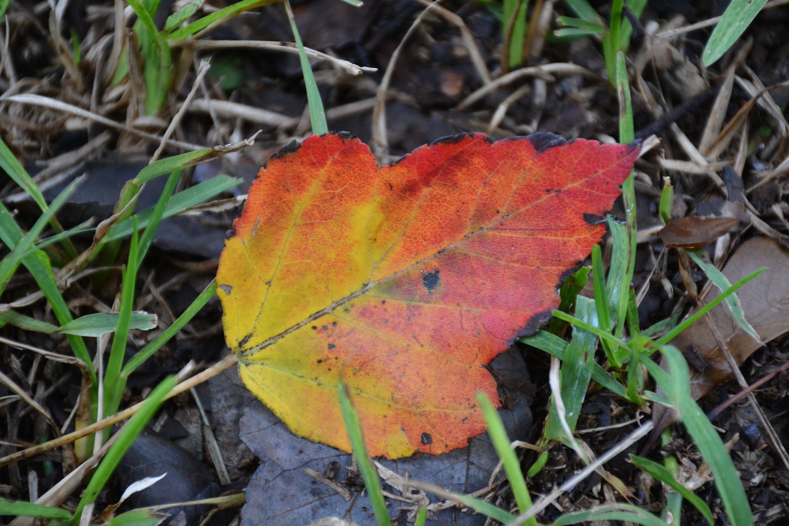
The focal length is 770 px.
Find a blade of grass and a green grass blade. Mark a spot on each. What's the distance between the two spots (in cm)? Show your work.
Blade of grass: pixel (625, 196), depth ≈ 13.5 cm
Green grass blade: pixel (121, 334), depth ≈ 12.3 cm
Gap across the image ≈ 8.7 cm
Depth gap = 13.5 - 12.3 = 1.2 cm
Straight-line distance = √(gap across the image² + depth gap²) = √(8.7² + 1.2²) = 8.8 cm
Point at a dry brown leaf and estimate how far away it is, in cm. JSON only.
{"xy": [696, 231], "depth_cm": 13.6}
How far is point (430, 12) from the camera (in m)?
0.16
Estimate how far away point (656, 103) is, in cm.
15.7
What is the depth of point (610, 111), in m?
0.15
